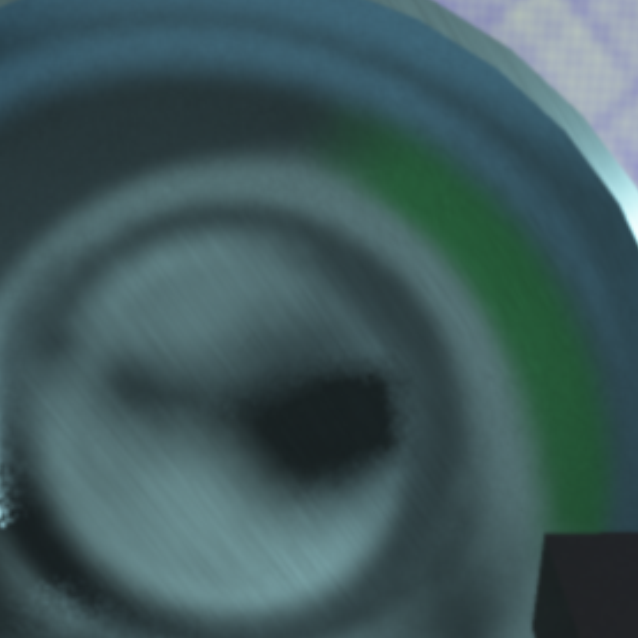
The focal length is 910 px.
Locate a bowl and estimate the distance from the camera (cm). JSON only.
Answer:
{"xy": [208, 408], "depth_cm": 16.7}

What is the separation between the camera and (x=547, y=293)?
0.492ft

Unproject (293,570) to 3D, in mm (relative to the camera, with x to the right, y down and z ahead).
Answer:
(-5, 48, 170)

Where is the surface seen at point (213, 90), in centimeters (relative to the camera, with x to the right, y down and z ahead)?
(-1.6, -3.5, 15.0)

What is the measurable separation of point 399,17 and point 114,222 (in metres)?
0.062

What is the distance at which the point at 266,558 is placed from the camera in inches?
6.70

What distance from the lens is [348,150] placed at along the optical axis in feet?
0.503

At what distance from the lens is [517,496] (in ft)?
0.527

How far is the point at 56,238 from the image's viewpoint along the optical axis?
162 mm

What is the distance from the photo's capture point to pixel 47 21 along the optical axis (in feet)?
0.447

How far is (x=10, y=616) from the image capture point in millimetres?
166

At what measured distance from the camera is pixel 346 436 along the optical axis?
167 millimetres
